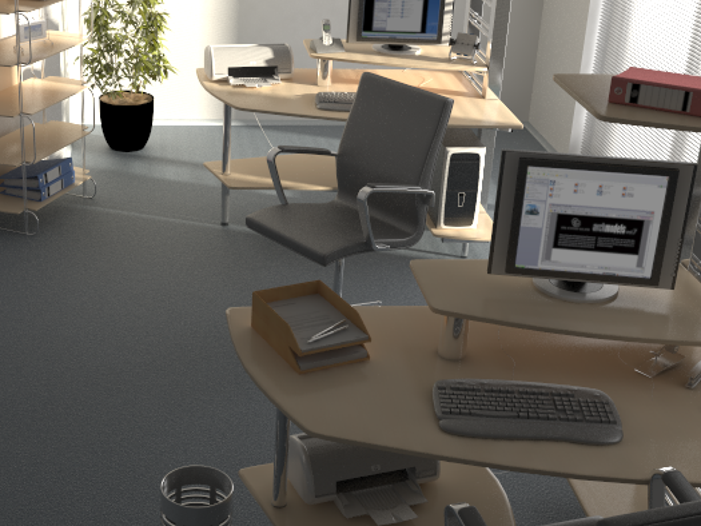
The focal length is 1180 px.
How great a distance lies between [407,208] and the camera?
4.83 meters

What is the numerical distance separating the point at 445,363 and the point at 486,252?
2655 mm

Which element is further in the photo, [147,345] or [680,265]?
[147,345]

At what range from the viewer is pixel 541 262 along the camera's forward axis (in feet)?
11.3

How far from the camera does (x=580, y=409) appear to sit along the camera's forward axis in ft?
10.4

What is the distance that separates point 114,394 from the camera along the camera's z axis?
4491 millimetres

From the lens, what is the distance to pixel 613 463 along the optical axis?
298 centimetres

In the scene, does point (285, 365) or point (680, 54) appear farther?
point (680, 54)

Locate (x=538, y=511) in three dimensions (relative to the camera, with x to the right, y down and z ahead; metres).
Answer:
(0.62, 0.82, 4.02)

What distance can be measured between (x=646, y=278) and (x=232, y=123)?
459 centimetres

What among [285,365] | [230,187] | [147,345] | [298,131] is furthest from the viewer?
[298,131]

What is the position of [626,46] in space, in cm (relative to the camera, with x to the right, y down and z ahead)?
(148, -117, 653)

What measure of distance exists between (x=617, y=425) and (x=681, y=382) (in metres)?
0.36

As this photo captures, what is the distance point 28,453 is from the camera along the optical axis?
4088 mm

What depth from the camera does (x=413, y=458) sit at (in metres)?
3.56

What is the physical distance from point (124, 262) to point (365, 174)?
136 cm

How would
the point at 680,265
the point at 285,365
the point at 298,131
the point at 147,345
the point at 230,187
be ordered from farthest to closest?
the point at 298,131 → the point at 230,187 → the point at 147,345 → the point at 680,265 → the point at 285,365

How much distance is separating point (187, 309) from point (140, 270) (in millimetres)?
460

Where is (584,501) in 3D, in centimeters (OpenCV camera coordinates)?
(73, 75, 386)

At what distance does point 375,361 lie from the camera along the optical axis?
337 centimetres

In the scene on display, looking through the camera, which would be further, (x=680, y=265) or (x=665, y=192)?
(x=680, y=265)

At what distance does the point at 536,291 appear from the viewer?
137 inches

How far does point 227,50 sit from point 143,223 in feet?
3.24
